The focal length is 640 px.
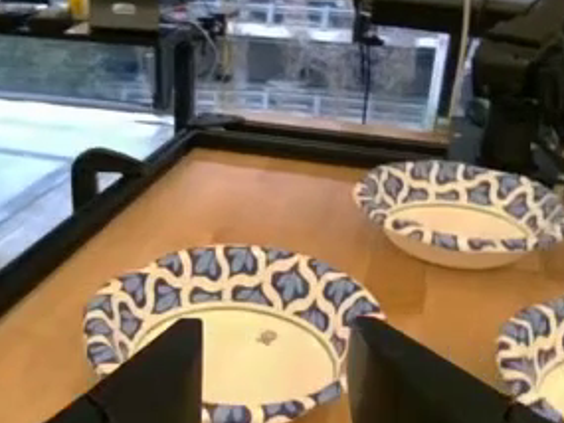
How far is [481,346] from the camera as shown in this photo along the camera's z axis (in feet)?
1.510

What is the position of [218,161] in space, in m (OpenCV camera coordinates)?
(-0.077, -0.059, 0.757)

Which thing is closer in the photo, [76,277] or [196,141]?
[76,277]

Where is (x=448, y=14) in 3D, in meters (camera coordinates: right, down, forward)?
(0.277, -0.333, 1.126)

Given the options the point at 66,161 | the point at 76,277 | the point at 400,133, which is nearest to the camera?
the point at 76,277

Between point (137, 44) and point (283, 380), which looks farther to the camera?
point (137, 44)

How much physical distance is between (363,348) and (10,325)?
40.8 cm

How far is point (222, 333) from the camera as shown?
17.67 inches

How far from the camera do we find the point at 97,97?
11.056 feet

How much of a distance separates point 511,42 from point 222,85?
2.698 meters

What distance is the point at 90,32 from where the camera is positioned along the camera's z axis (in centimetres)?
196.1

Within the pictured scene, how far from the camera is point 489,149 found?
2.340 ft

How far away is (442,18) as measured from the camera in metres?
1.134

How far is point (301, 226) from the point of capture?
0.615 metres

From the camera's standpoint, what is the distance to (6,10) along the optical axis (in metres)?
2.078

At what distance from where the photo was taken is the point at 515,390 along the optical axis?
1.253ft

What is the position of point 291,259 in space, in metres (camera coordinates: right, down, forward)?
(0.006, 0.036, 0.473)

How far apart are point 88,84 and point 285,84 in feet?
3.462

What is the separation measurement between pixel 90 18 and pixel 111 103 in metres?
1.444

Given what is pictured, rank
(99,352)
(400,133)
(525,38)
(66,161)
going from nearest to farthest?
1. (99,352)
2. (525,38)
3. (400,133)
4. (66,161)

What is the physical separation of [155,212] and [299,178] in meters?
0.175

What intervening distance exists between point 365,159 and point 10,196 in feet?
7.571

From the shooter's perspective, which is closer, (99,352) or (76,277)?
(99,352)
